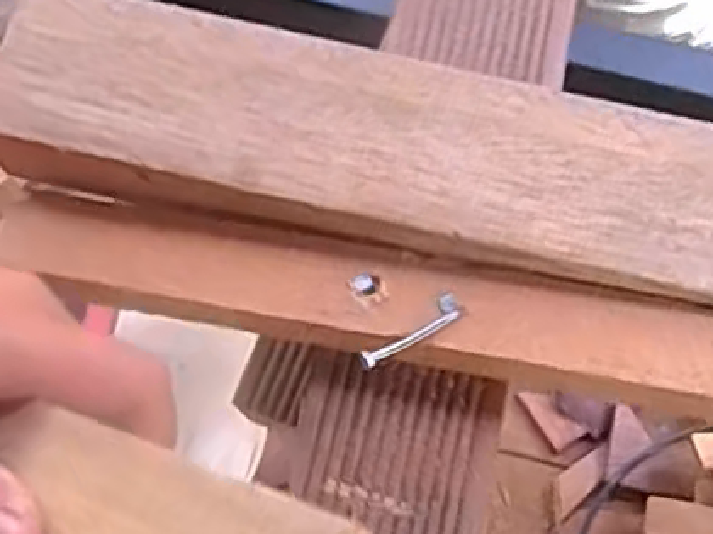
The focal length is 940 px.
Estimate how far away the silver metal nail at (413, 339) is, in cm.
30.3
